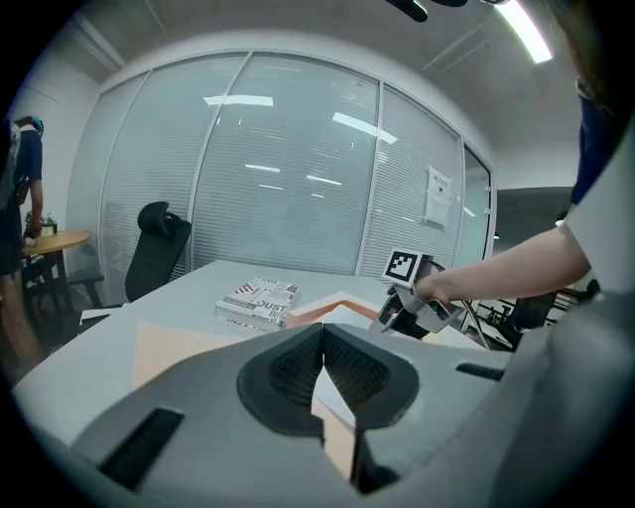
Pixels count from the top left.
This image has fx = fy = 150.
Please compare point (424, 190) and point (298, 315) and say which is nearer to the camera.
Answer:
Point (298, 315) sits closer.
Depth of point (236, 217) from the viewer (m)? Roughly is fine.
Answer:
Approximately 0.80 m.
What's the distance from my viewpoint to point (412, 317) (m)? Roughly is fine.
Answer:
Depth: 0.25 m.
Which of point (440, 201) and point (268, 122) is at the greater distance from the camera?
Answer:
It's point (440, 201).
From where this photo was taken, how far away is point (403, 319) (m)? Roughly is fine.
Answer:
0.26 m or so.
